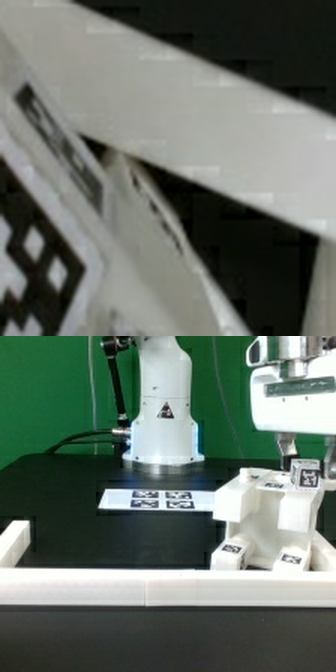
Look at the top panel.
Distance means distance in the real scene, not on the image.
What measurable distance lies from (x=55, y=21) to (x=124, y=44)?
2.1 centimetres

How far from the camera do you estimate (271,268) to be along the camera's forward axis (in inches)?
8.02

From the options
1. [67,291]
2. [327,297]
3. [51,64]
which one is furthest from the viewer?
[327,297]

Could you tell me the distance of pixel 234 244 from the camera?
0.201 metres

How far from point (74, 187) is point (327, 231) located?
10.5cm

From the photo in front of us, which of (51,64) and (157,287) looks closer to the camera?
(157,287)

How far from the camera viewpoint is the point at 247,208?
200 mm

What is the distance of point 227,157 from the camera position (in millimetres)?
166

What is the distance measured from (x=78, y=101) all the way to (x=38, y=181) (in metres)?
0.066

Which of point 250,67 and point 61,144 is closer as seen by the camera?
point 61,144

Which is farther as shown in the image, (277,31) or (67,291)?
(277,31)

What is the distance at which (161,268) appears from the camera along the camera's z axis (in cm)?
11.4

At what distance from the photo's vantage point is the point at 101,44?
0.157 metres

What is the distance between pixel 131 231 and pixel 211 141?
0.059 meters

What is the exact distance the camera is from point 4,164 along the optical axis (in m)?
0.092

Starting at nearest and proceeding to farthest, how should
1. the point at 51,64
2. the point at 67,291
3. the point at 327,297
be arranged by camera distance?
the point at 67,291 < the point at 51,64 < the point at 327,297

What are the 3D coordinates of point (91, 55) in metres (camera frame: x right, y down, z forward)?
(-0.023, -0.019, 0.157)

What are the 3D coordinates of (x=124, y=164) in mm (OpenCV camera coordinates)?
(-13, -1, 163)

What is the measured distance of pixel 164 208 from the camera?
18.6 cm

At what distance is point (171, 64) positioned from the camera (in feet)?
0.526

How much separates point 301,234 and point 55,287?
0.131 meters

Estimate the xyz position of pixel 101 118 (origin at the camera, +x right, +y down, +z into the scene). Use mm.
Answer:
(-20, -8, 159)

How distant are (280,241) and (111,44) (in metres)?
0.084
